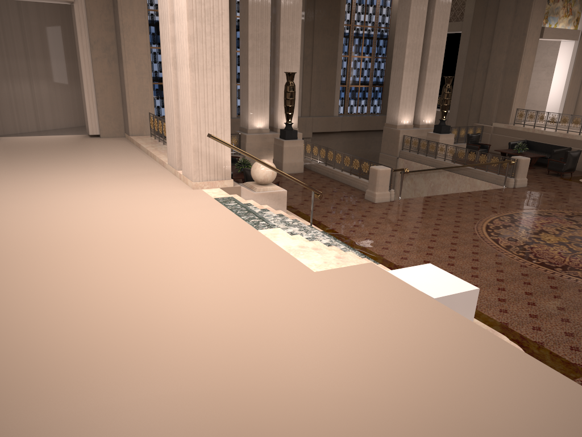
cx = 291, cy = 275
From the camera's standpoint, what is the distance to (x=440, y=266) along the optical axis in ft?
27.7

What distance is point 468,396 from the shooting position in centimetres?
351

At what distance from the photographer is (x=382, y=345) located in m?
4.10

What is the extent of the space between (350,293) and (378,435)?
206 cm

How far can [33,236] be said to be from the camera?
246 inches

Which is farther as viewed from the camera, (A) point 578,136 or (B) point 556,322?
(A) point 578,136

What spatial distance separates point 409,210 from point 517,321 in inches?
211

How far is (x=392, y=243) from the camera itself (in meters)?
9.39

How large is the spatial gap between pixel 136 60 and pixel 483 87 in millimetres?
14136

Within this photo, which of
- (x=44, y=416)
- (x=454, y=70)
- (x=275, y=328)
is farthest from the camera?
(x=454, y=70)

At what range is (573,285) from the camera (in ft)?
25.8

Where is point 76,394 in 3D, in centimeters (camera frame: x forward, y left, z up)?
(338, 145, -80)

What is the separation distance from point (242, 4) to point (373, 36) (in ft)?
38.8

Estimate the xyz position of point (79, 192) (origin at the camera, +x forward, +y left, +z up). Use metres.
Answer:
(8.30, 3.50, 1.39)

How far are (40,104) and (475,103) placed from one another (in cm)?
1730

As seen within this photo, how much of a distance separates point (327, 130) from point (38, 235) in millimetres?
19452

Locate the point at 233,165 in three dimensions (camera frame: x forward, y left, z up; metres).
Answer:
(13.49, 1.55, 2.96)

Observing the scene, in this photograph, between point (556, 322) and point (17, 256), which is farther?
point (556, 322)

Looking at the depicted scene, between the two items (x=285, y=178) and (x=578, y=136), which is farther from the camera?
(x=578, y=136)

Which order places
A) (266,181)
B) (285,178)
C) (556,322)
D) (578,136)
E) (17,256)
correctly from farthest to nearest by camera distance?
(578,136) > (285,178) > (266,181) > (556,322) > (17,256)

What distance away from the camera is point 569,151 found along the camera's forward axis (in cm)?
1542

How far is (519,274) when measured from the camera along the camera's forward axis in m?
8.21

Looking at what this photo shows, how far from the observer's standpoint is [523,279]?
8031mm
